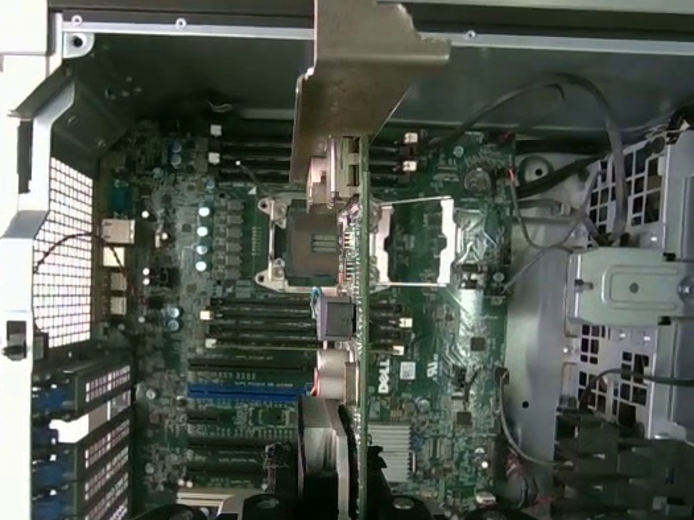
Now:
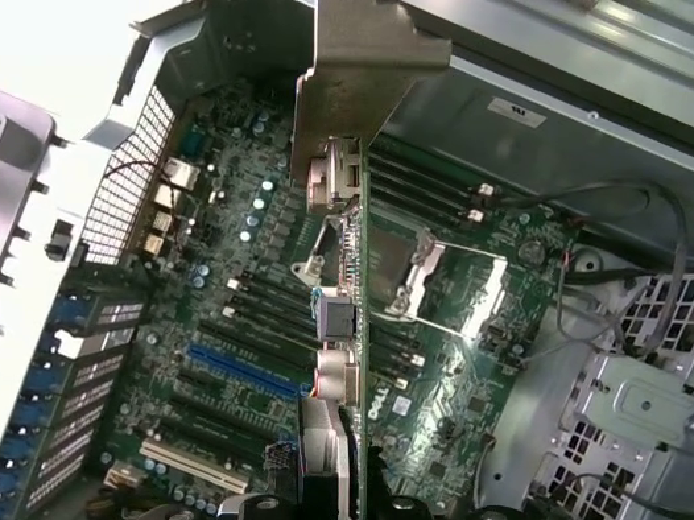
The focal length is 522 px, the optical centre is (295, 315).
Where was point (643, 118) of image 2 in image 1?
[519, 19]
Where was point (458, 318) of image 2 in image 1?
[430, 268]
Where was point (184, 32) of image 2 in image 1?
[60, 102]
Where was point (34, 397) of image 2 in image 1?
[52, 492]
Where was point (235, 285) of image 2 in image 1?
[208, 315]
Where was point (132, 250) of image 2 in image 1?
[100, 318]
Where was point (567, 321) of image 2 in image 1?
[537, 232]
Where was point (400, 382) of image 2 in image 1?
[396, 349]
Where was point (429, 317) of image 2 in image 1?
[402, 278]
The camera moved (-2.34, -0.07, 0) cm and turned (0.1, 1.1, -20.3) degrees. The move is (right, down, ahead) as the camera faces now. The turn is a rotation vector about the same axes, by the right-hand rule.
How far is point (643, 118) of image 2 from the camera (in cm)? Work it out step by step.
In image 1: (519, 19)
Lens distortion: small
With the camera's turn undone = (519, 19) rotated by (-0.1, -1.1, 20.3) degrees = (595, 116)
Disparity in x = 595 - 643 = -48 px
Pixels from centre = 595 - 295 = 300 px
Depth = (focal length * move right - pixels from centre * move ahead) / disparity = (522 * (-2.34) - 300 * 0) / (-48) = (-1221.48 - 0) / (-48) = -1221.48 / (-48) = 25.4 cm
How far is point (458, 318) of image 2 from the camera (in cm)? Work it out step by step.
In image 1: (430, 268)
Lens distortion: small
With the camera's turn undone = (430, 268) rotated by (-0.1, -1.1, 20.3) degrees = (427, 317)
Disparity in x = 427 - 458 = -31 px
Pixels from centre = 427 - 295 = 132 px
Depth = (focal length * move right - pixels from centre * move ahead) / disparity = (522 * (-2.34) - 132 * 0) / (-31) = (-1221.48 - 0) / (-31) = -1221.48 / (-31) = 39.4 cm
